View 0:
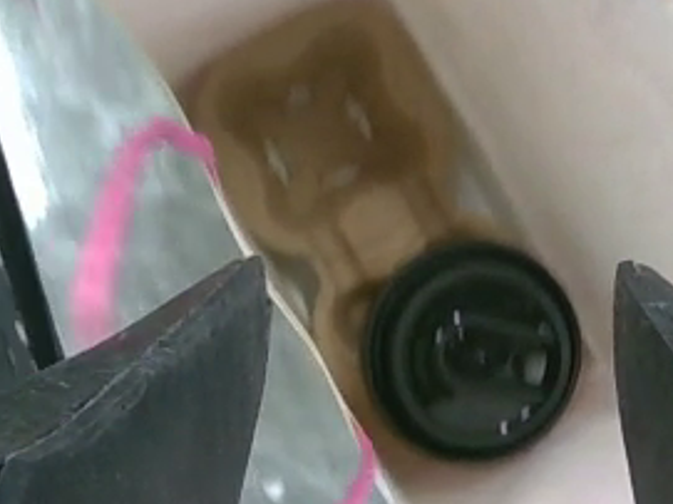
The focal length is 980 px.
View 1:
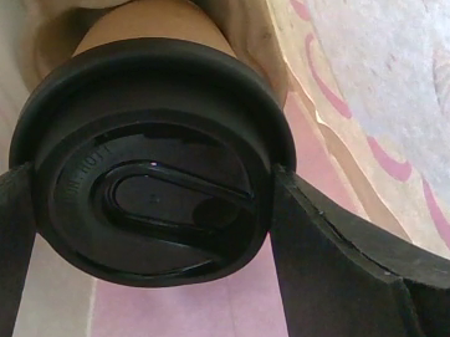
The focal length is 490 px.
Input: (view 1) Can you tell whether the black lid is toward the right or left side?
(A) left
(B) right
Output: A
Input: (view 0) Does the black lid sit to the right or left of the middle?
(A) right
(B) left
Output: A
